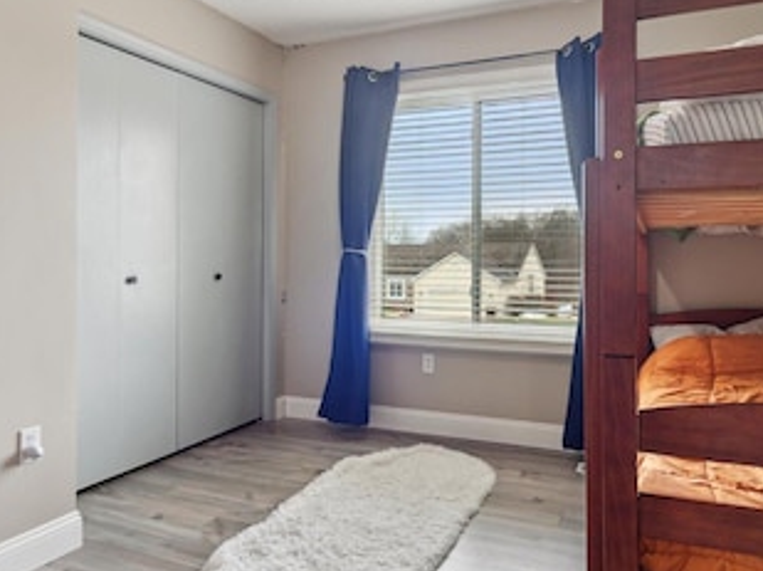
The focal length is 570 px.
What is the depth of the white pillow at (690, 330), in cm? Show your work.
Opposite edges: (651, 345), (720, 328)
Physical size ≈ 32.2 cm
Apparent size = √((720 - 651)² + (345 - 328)²) = 71 px
Distance from the camera = focal length × physical size / apparent size = 570 × 32.2 / 71 = 258.5 cm
